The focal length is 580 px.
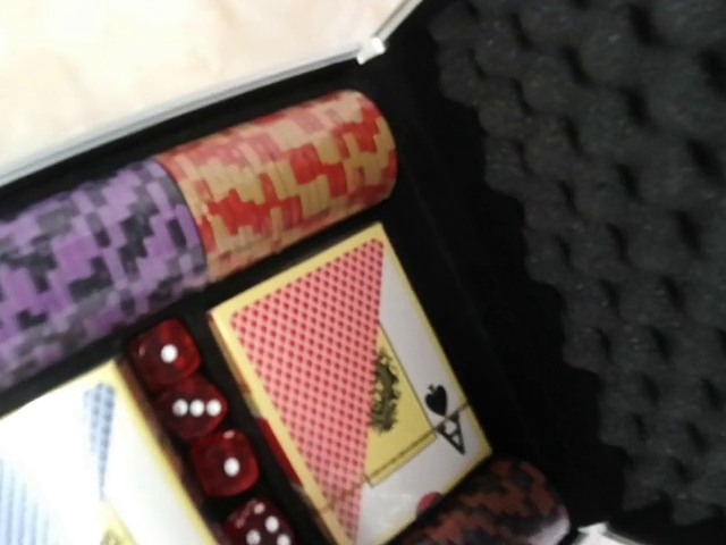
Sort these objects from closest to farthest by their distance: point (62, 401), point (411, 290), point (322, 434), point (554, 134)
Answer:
point (62, 401)
point (554, 134)
point (322, 434)
point (411, 290)

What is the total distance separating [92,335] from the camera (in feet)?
0.445

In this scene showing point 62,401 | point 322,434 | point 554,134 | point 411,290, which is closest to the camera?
point 62,401

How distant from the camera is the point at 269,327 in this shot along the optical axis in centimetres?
16.7

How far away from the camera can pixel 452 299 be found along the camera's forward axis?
19.4 centimetres

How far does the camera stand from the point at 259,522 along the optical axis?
160mm

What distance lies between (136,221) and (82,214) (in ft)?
0.044

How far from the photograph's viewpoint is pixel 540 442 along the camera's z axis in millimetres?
198

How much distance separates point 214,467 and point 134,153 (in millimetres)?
91

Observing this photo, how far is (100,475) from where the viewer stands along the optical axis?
0.423 ft

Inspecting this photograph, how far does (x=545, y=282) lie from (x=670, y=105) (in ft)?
0.249

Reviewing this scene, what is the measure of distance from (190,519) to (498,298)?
0.389 feet

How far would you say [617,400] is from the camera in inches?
7.06

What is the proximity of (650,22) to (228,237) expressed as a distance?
4.44 inches

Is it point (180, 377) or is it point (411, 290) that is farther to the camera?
point (411, 290)

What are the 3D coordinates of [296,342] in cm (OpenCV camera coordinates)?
(-1.8, 2.0, 17.0)

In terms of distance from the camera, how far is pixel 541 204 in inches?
6.55

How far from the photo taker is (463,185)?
0.183 meters

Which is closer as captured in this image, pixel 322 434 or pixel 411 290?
pixel 322 434

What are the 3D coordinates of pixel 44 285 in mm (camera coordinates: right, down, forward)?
(-72, 3, 123)

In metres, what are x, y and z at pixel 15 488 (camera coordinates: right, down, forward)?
(-0.081, 0.051, 0.121)

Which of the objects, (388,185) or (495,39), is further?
(388,185)

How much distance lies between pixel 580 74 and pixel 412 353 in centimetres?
10.0
